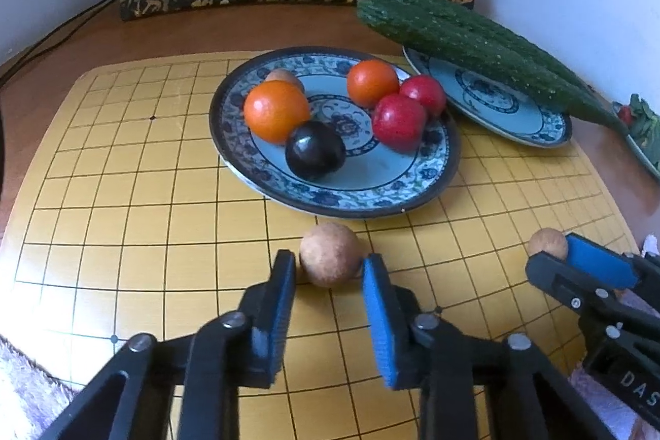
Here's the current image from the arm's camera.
hey, quick one: which side does the yellow grid board at pixel (131, 232) need to scoot toward to be centred horizontally in the picture?

right

For moving the blue patterned fruit plate at pixel (379, 181) to the small round brown fruit at pixel (332, 255), state the direction in the image: up or down.

down

Someone wants to drag the yellow grid board at pixel (131, 232) to the blue patterned fruit plate at pixel (379, 181). Do they drag it right or left in the picture?

right

Keeping the yellow grid board at pixel (131, 232) where it is, which way must the small round brown fruit at pixel (332, 255) be moved to reach it, right or left?

left

In the robot's view, is the small round brown fruit at pixel (332, 255) narrower than 1 centimetre? (yes/no)

no

